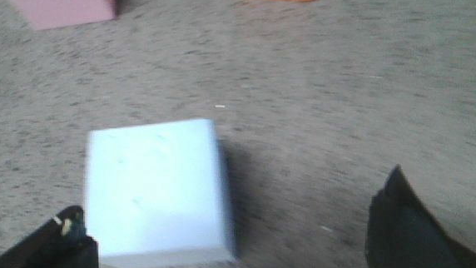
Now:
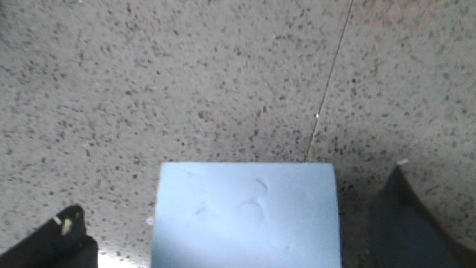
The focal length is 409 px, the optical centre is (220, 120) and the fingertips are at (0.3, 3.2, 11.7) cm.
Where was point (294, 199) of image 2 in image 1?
[183, 144]
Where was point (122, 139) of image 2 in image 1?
[71, 139]
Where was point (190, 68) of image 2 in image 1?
[121, 81]
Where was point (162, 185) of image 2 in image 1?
[93, 146]
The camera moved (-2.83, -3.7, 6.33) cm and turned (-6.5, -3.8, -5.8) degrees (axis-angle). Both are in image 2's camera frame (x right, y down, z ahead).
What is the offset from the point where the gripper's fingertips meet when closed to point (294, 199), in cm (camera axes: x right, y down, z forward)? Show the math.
In image 1: (183, 144)
Lens distortion: small
Without the rotation = (183, 144) rotated by (6.5, 3.8, 5.8) degrees = (210, 95)
Shift in y = 95 - 199 = -104 px
Pixels from centre = 95 - 120 = -25 px
Depth = (focal length * move down - pixels from centre * move ahead) / shift = (409 * (-3.7) - (-25) * 6.33) / (-104) = (-1513.3 - (-158.25)) / (-104) = -1355.05 / (-104) = 13.0 cm
Right of the camera = (x - centre x) * depth / focal length = (294 - 220) * 13.0 / 409 = 2.4 cm
Down from the camera = (y - centre y) * depth / focal length = (199 - 120) * 13.0 / 409 = 2.5 cm
Offset = (right, down, depth) - fingertips = (2.4, 2.5, 13.0) - (0.3, 3.2, 11.7) = (2.1, -0.7, 1.3) cm
Between the fingers? no
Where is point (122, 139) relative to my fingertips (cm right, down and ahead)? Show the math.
In image 1: (71, 139)
Lens distortion: small
Without the rotation = (71, 139) rotated by (6.5, 3.8, 5.8) degrees = (102, 79)
Shift in y = 79 - 139 = -60 px
Pixels from centre = 79 - 120 = -41 px
Depth = (focal length * move down - pixels from centre * move ahead) / shift = (409 * (-3.7) - (-41) * 6.33) / (-60) = (-1513.3 - (-259.53)) / (-60) = -1253.77 / (-60) = 20.9 cm
Right of the camera = (x - centre x) * depth / focal length = (122 - 220) * 20.9 / 409 = -5.0 cm
Down from the camera = (y - centre y) * depth / focal length = (139 - 120) * 20.9 / 409 = 1.0 cm
Offset = (right, down, depth) - fingertips = (-5.0, 1.0, 20.9) - (0.3, 3.2, 11.7) = (-5.3, -2.2, 9.2) cm
Between the fingers? no
